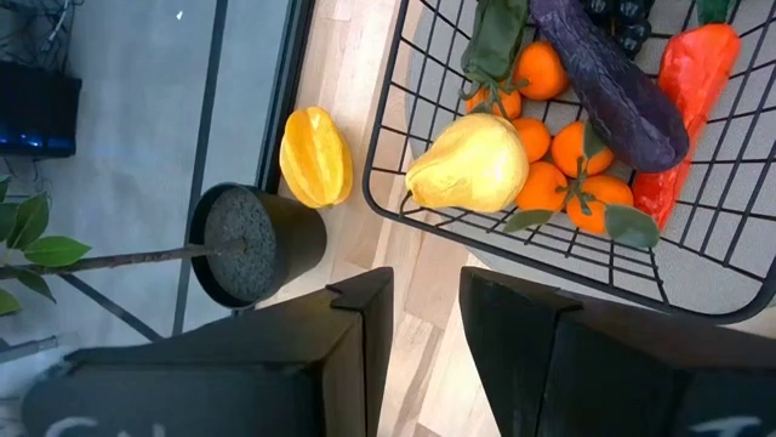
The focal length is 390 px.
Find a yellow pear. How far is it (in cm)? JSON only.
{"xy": [485, 164], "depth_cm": 28.4}
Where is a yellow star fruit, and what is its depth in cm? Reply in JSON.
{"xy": [317, 159], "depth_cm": 41.0}
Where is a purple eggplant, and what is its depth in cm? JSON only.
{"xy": [618, 85], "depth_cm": 26.6}
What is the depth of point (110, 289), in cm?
208.9
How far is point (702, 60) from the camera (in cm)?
26.6
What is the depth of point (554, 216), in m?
0.338
